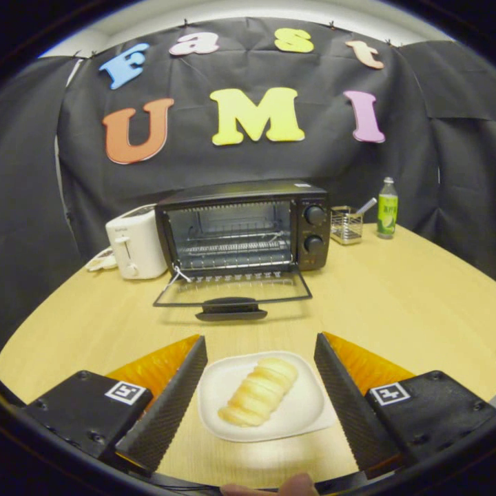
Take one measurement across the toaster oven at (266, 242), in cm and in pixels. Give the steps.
True size ≈ 33.3 cm
Endpoints: (163, 252), (329, 236)
Apparent size = √((329 − 163)² + (252 − 236)²) = 167 px
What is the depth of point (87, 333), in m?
0.281
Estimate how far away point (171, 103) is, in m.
0.602
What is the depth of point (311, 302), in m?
0.373
